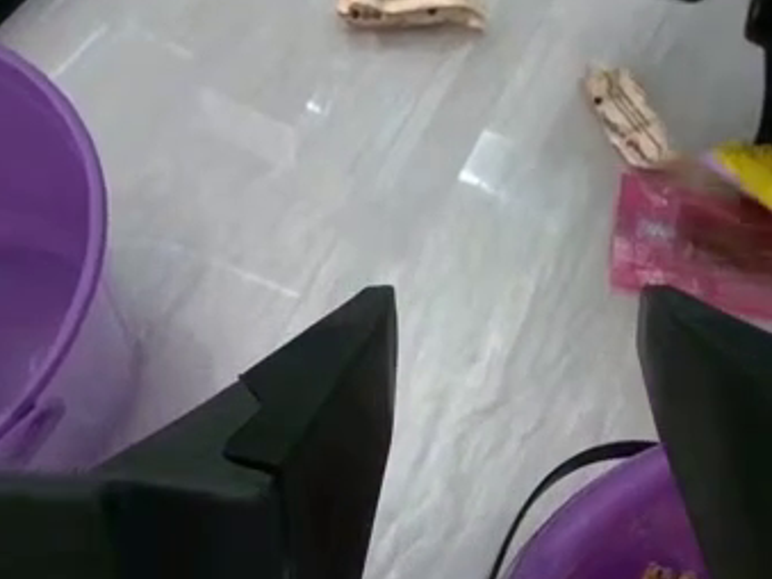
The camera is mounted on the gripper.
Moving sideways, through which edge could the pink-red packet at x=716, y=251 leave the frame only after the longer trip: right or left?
left
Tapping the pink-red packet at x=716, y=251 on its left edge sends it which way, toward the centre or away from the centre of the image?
away from the centre
